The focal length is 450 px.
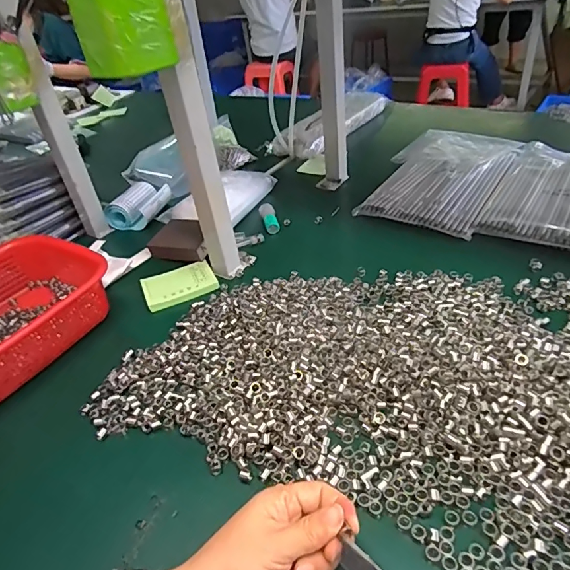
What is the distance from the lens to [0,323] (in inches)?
22.23

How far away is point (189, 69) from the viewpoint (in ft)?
1.564

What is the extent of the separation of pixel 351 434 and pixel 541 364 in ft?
0.631

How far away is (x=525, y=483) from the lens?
1.128 ft

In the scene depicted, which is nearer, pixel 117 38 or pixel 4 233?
pixel 117 38

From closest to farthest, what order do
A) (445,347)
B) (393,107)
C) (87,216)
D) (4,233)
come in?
(445,347) < (4,233) < (87,216) < (393,107)

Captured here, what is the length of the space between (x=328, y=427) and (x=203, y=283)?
291mm

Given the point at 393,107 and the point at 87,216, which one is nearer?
the point at 87,216

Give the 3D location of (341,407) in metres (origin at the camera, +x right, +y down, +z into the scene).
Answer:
(0.053, 0.115, 0.421)

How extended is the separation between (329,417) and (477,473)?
129mm

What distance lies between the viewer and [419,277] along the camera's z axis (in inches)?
22.42

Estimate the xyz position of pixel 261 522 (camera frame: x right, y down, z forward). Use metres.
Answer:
(-0.015, 0.150, 0.282)

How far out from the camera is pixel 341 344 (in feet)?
1.527

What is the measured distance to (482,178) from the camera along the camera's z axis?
748 mm

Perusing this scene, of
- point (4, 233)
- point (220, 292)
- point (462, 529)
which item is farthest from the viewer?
point (4, 233)

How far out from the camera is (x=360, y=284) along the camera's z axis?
22.46 inches

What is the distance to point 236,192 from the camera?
75.8 cm

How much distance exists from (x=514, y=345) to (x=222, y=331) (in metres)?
0.308

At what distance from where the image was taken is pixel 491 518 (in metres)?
0.328

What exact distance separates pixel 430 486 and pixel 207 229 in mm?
416

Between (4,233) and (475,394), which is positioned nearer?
(475,394)

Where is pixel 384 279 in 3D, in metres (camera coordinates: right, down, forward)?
(0.129, -0.008, 0.577)

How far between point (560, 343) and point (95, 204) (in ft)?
2.358
